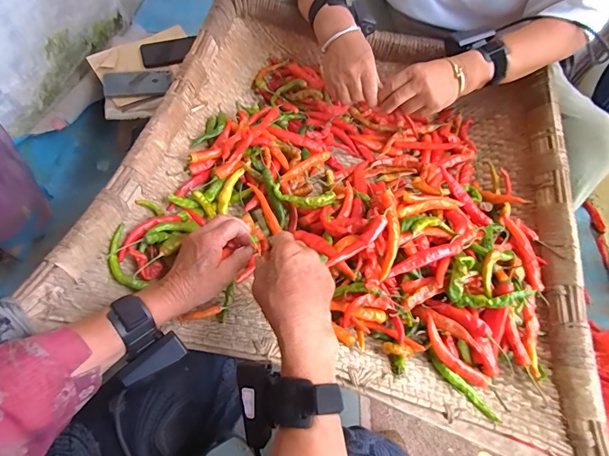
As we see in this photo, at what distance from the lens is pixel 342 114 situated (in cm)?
70.9

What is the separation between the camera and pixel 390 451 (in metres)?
0.348

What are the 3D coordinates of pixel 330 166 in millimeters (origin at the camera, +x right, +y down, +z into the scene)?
(38, -103, 654)

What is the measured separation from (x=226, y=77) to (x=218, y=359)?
46.3cm

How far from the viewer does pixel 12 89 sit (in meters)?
0.748

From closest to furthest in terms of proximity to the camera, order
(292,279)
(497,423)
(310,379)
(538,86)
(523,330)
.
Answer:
(310,379), (292,279), (497,423), (523,330), (538,86)

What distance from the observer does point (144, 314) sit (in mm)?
381

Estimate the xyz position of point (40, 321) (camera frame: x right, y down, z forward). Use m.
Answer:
(-0.276, 0.097, 0.377)

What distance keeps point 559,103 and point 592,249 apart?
632 millimetres

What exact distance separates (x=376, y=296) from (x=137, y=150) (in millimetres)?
356

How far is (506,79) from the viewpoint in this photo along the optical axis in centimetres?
63.3

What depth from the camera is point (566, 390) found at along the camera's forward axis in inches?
19.89

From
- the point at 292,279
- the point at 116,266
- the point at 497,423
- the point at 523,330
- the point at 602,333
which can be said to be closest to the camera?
the point at 292,279

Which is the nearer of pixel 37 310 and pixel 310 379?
pixel 310 379

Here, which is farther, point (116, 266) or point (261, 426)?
point (116, 266)

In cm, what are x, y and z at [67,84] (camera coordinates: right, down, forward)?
(-61.6, -37.4, 94.2)

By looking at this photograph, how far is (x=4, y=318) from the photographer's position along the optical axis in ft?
1.106

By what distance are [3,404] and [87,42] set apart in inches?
40.96

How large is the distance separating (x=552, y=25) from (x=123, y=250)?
0.686 metres

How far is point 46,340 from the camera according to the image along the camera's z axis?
1.106ft

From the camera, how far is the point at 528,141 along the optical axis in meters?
0.656

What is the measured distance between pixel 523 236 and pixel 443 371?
0.741 feet
